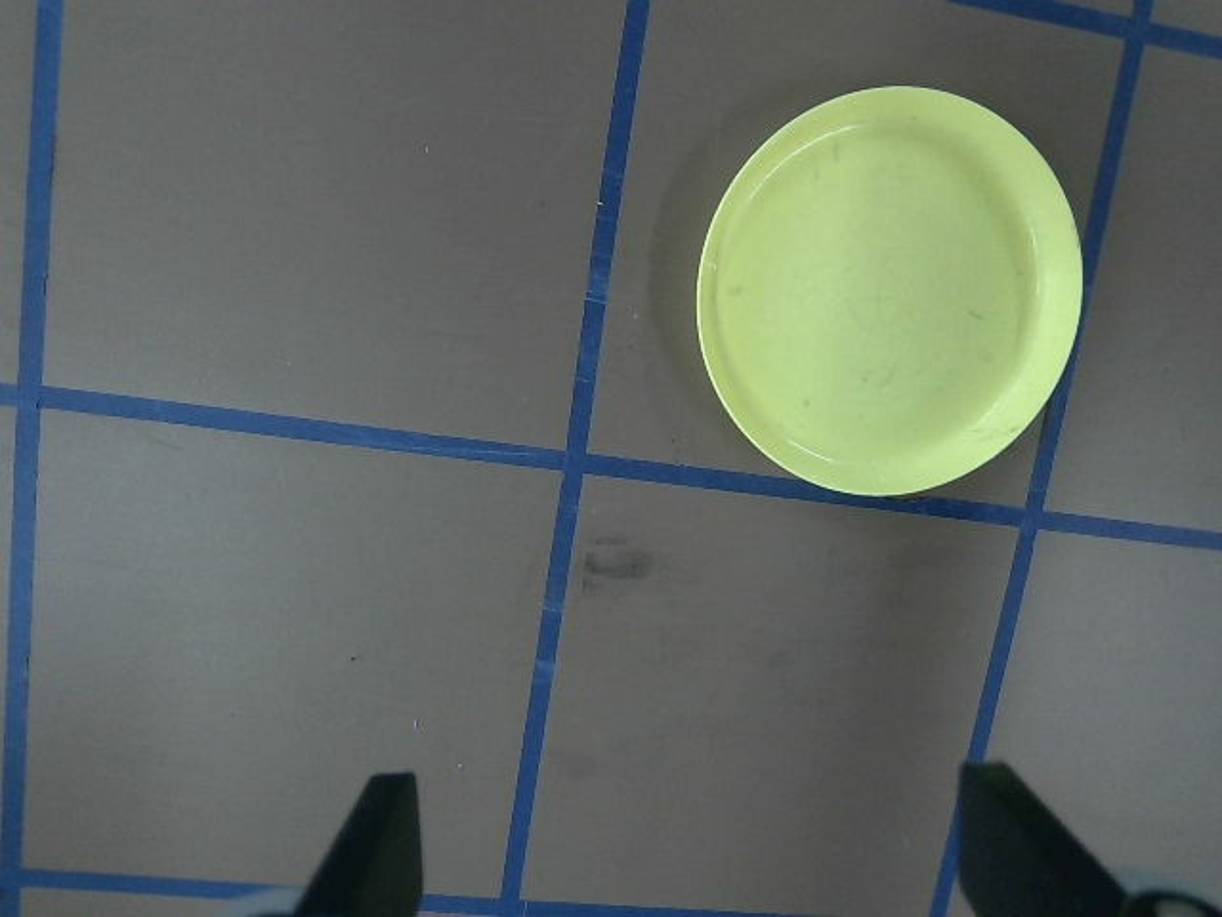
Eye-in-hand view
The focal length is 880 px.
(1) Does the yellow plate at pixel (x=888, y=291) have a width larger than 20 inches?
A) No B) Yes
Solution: A)
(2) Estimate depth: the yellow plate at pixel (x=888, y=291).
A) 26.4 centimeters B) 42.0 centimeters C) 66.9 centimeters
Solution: B)
